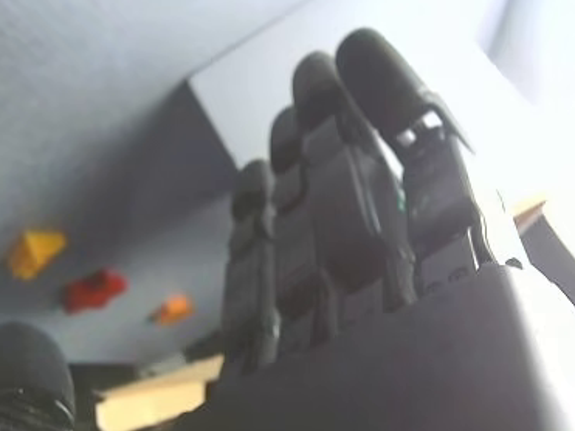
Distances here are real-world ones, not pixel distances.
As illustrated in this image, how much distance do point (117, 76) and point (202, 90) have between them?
0.05m

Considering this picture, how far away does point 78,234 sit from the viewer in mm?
403

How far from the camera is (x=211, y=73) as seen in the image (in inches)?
12.10

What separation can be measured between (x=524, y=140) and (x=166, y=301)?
0.50 meters

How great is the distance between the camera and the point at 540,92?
481 millimetres

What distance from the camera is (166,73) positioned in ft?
0.98

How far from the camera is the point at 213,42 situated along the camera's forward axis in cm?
29.9

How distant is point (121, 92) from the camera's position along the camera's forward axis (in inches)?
11.61

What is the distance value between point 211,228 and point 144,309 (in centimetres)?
18.7

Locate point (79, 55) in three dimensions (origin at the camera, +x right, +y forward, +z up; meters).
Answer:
(-0.103, 0.259, 0.079)

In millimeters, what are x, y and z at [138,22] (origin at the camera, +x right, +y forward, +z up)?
(-74, 261, 95)

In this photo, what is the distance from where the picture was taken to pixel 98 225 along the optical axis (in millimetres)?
405

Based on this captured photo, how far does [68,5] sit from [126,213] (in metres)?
0.20

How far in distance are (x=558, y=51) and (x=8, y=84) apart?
1.334 feet

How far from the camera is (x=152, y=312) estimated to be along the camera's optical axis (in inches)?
25.97

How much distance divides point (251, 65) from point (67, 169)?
13.6 centimetres

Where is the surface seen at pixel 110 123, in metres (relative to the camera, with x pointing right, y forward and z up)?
(-0.107, 0.313, 0.056)

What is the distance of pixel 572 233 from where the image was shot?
0.56m
